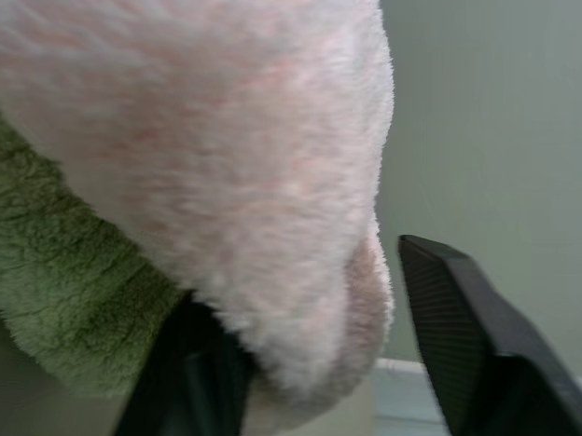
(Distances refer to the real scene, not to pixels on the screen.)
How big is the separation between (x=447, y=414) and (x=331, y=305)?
1.32 inches

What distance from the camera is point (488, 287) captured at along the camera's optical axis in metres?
0.071

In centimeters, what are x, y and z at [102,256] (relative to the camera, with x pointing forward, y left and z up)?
(8.2, 4.2, -0.9)

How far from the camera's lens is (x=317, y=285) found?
0.064 metres

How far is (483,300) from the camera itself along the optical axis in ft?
0.220

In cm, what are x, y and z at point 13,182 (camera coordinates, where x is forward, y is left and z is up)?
(6.6, 5.0, 0.7)

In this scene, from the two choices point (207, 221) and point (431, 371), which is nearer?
point (207, 221)

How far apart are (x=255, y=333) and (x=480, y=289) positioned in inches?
1.72

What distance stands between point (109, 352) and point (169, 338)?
4.3 cm

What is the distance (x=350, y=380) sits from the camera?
77 millimetres

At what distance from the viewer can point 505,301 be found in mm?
69

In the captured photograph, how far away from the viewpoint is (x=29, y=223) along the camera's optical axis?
0.070 meters

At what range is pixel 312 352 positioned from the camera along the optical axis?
2.76 inches

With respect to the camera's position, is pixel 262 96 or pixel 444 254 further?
pixel 444 254

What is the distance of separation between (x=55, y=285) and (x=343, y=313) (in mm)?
61

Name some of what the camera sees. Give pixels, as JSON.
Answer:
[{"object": "towel", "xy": [228, 160]}]

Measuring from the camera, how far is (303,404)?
0.077 m
